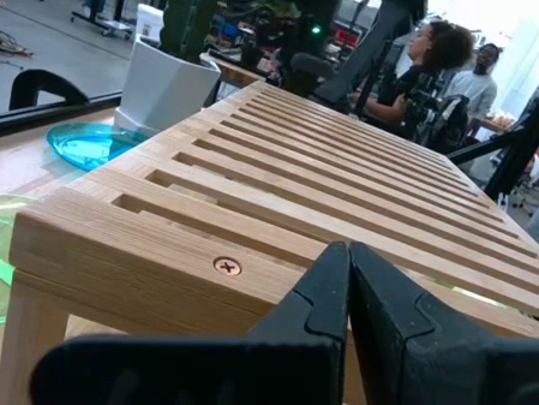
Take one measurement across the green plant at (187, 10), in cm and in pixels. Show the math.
Real span ≈ 6.7 cm
Edge pixels: (167, 5), (212, 18)
Span in the image = sqrt((212 - 167)^2 + (18 - 5)^2) = 47 px
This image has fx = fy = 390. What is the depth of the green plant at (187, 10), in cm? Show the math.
Distance from the camera = focal length * real span / span in the image = 390 * 6.7 / 47 = 55.6 cm
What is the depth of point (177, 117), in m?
0.621
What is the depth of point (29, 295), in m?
0.110
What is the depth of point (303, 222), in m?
0.168
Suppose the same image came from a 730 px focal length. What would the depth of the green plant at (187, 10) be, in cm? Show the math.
Distance from the camera = focal length * real span / span in the image = 730 * 6.7 / 47 = 104.1 cm
